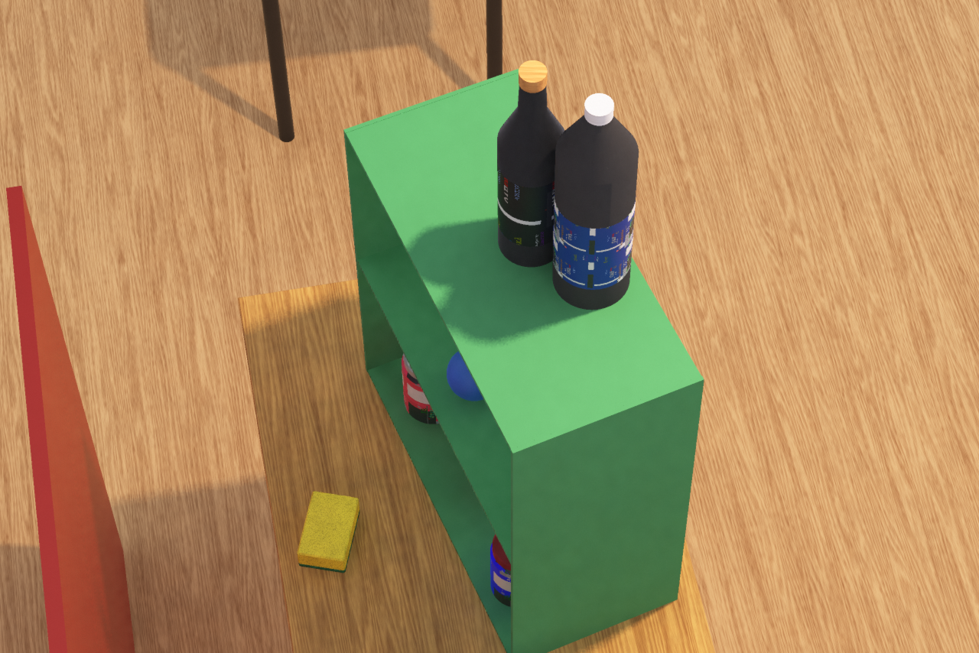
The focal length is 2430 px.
Camera-to-sponge at (328, 531) range? Answer: 3.13 metres
Along the viewing direction, how far away is the bottle at (594, 207)? Answer: 2.57 metres
Which is closest to the camera between pixel (692, 392) and pixel (401, 388)? Answer: pixel (692, 392)
Is pixel (359, 496) out past 5 metres from the camera? True or false? Answer: false
